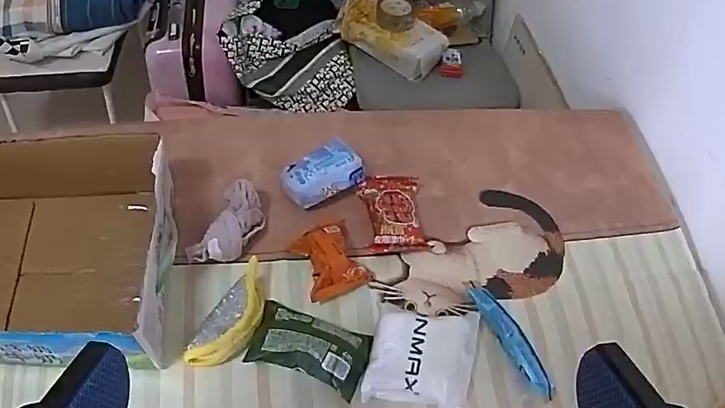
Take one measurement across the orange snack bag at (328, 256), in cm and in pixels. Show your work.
Physical span ≈ 8.9 cm
Edge pixels: (316, 227), (345, 294)
Span in the image = √((345 - 316)² + (294 - 227)²) = 73 px
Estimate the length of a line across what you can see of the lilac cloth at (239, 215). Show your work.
Physical span ≈ 10.9 cm
Edge pixels: (210, 261), (256, 190)
Span in the image = √((256 - 210)² + (261 - 190)²) = 85 px
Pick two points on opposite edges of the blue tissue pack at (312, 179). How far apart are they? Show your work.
Physical span ≈ 10.8 cm
Edge pixels: (286, 193), (360, 156)
Span in the image = √((360 - 286)² + (193 - 156)²) = 83 px
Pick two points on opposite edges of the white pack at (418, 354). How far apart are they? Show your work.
Physical span ≈ 11.4 cm
Edge pixels: (374, 342), (473, 369)
Span in the image = √((473 - 374)² + (369 - 342)²) = 103 px
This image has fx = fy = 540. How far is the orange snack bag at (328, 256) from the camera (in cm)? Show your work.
Depth = focal length · physical span / span in the image = 540 · 8.9 / 73 = 65.8 cm
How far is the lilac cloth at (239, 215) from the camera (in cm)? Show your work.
Depth = focal length · physical span / span in the image = 540 · 10.9 / 85 = 69.2 cm
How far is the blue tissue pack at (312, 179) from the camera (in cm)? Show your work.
Depth = focal length · physical span / span in the image = 540 · 10.8 / 83 = 70.3 cm
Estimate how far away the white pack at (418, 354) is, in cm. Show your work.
Depth = focal length · physical span / span in the image = 540 · 11.4 / 103 = 59.8 cm
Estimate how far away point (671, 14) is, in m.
0.746
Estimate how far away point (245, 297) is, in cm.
60.4
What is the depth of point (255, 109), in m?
1.390
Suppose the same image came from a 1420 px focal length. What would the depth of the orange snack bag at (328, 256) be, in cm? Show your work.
Depth = focal length · physical span / span in the image = 1420 · 8.9 / 73 = 173.1 cm
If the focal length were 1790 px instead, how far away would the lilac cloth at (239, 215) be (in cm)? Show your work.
Depth = focal length · physical span / span in the image = 1790 · 10.9 / 85 = 229.5 cm
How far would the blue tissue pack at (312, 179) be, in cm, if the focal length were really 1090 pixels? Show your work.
Depth = focal length · physical span / span in the image = 1090 · 10.8 / 83 = 141.8 cm
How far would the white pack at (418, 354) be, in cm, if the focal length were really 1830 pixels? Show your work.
Depth = focal length · physical span / span in the image = 1830 · 11.4 / 103 = 202.5 cm
